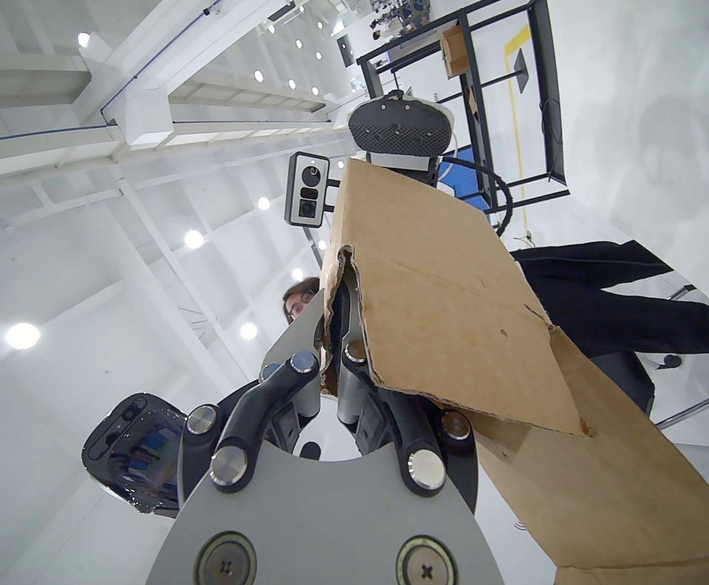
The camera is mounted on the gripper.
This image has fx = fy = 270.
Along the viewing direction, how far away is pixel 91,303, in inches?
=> I'd estimate 96.8 in.
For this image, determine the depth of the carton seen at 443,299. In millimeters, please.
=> It's roughly 86 mm from the lens.
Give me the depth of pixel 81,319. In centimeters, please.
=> Roughly 238.7 cm from the viewpoint.
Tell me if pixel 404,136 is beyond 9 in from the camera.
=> nope
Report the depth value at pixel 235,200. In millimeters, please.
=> Looks like 3929 mm.
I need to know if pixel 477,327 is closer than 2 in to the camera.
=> nope
